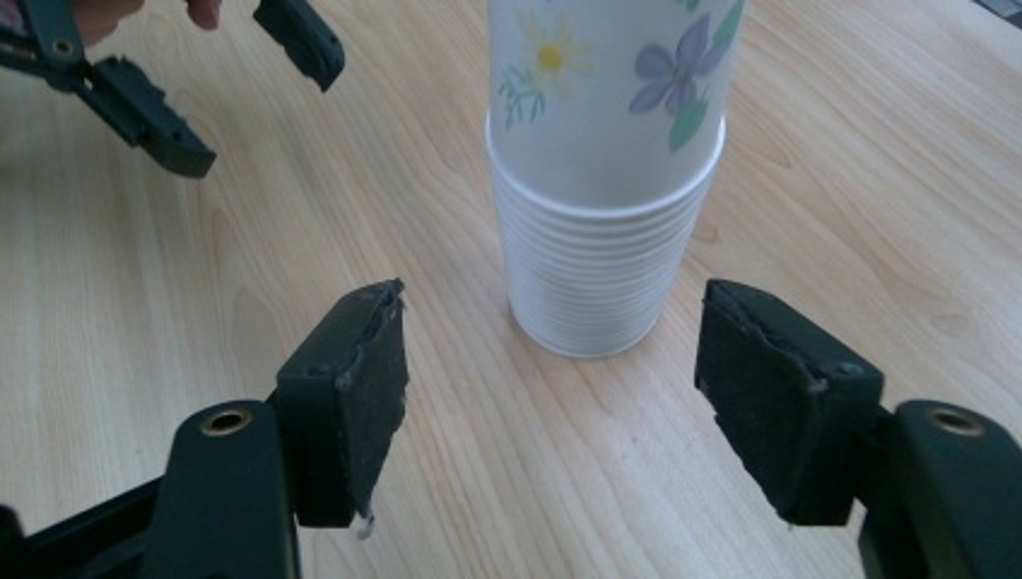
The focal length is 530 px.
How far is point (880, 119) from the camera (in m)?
0.291
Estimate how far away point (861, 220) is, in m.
0.260
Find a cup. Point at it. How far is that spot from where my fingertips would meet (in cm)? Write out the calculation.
Where the fingertips would meet: pixel (551, 319), depth ≈ 11.2 cm
Cup: pixel (608, 66), depth ≈ 11.1 cm
Forward = object depth - fingertip depth = 11.1 - 11.2 = -0.1 cm
Right of the fingertips ≈ 1.2 cm
Down from the fingertips ≈ -5.4 cm
Straight-line distance = sqrt(forward^2 + right^2 + down^2) = sqrt((-0.1)^2 + 1.2^2 + (-5.4)^2) = 5.5 cm
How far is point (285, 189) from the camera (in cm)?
29.8
